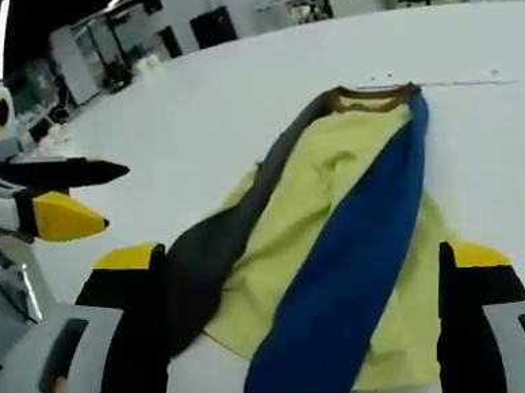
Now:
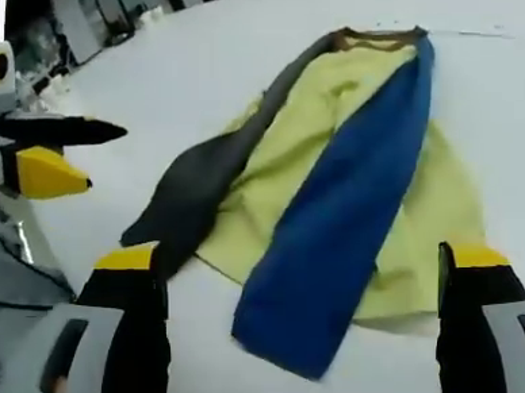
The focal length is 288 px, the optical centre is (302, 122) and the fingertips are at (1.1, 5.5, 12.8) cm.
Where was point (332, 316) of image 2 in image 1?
[333, 385]
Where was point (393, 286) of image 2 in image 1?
[386, 362]
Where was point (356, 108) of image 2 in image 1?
[352, 184]
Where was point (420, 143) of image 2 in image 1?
[413, 222]
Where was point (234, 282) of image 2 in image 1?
[242, 358]
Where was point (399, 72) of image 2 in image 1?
[394, 139]
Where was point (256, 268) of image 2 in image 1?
[262, 344]
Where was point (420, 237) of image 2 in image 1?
[410, 319]
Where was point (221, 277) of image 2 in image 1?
[229, 353]
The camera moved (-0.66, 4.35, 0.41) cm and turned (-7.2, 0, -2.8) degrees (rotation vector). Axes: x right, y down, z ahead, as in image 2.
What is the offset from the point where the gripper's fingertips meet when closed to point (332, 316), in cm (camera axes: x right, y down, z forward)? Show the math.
In image 1: (333, 385)
Lens distortion: significant, but it mostly cancels in the depth
With the camera's turn undone = (333, 385) rotated by (7.2, 0, 2.8) degrees = (319, 326)
Shift in x = 319 - 332 = -13 px
Pixels from centre = 319 - 302 = 17 px
Depth = (focal length · move right - pixels from centre · move ahead) / shift = (288 · (-0.66) - 17 · 0.41) / (-13) = (-190.08 - 6.97) / (-13) = -197.05 / (-13) = 15.2 cm
Right of the camera ≈ 1.9 cm
Down from the camera ≈ 12.5 cm
Offset = (right, down, depth) - fingertips = (1.9, 12.5, 15.2) - (1.1, 5.5, 12.8) = (0.8, 7.0, 2.4) cm
Between the fingers? no
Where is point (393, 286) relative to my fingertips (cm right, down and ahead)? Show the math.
In image 1: (386, 362)
Lens distortion: too large to triangulate
Depth by eye ≈ 15.0 cm
Right of the camera ≈ 5.6 cm
Down from the camera ≈ 10.2 cm
Offset = (right, down, depth) - fingertips = (5.6, 10.2, 15.0) - (1.1, 5.5, 12.8) = (4.5, 4.7, 2.2) cm
Between the fingers? no
